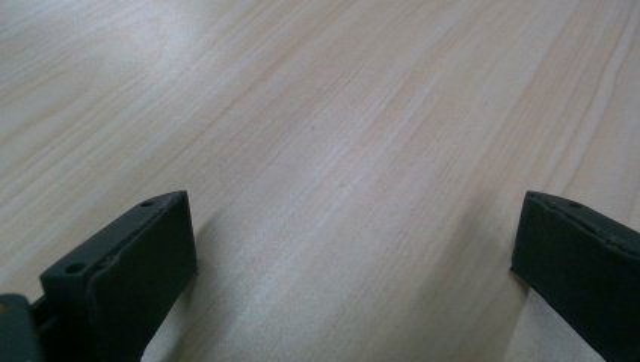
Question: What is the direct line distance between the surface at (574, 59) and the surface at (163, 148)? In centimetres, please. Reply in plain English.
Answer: The surface at (574, 59) and the surface at (163, 148) sit about 16.5 centimetres from each other.

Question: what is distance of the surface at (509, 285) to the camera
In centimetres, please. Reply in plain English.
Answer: Measured from the camera, the surface at (509, 285) is 9.5 centimetres away.

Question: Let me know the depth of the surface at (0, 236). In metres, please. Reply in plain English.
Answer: The surface at (0, 236) has a depth from the camera of 0.103 metres.

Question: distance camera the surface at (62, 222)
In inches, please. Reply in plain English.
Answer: The range from the camera to the surface at (62, 222) is 4.1 inches.

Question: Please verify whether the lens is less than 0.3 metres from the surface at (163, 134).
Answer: yes

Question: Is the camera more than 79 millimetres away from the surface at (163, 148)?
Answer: yes

